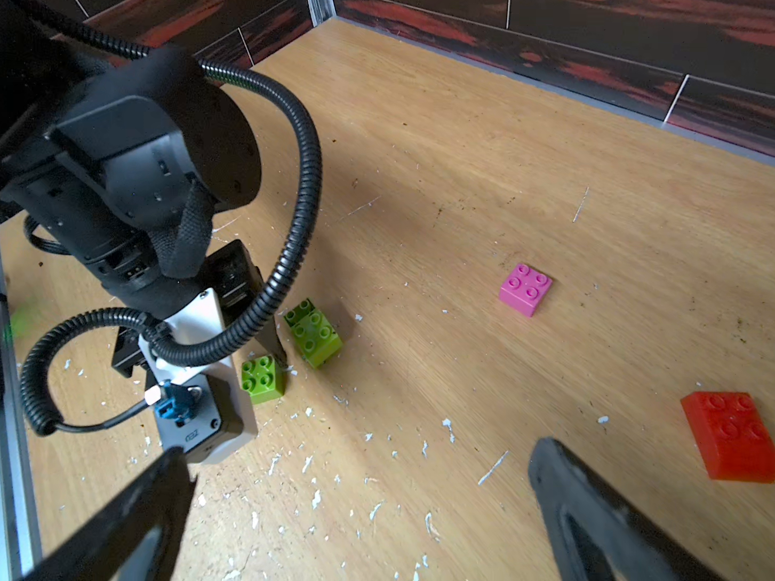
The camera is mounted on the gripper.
1. If a robot asked for the item further right, in the camera's view, chose wrongly, which did it take, the pink studded plastic brick near 524,288 or the lime green lego brick near 261,373?
the lime green lego brick
2. Which edge of the image, left or right, should be trimmed inward to remove the pink studded plastic brick near 524,288 while keeping the lime green lego brick near 261,373?
right
3. For the longest reach from an image edge to the red studded plastic brick near 734,442, should the arm enter from the right or left edge?
left
